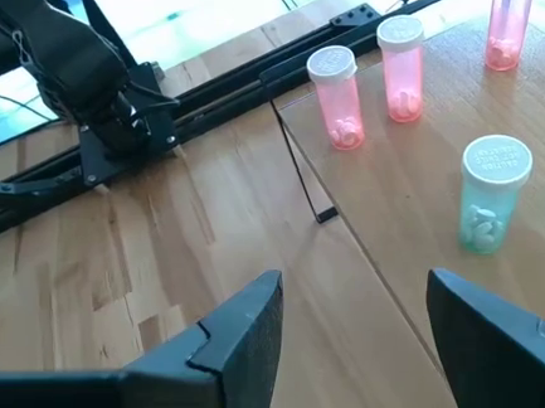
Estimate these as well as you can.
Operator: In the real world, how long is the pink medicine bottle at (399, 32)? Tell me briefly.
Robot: 6.5cm.
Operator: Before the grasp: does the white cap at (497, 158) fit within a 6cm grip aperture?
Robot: yes
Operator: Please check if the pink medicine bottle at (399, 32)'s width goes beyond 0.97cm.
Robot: yes
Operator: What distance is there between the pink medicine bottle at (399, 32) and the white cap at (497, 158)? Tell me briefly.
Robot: Best guess: 10.4cm.
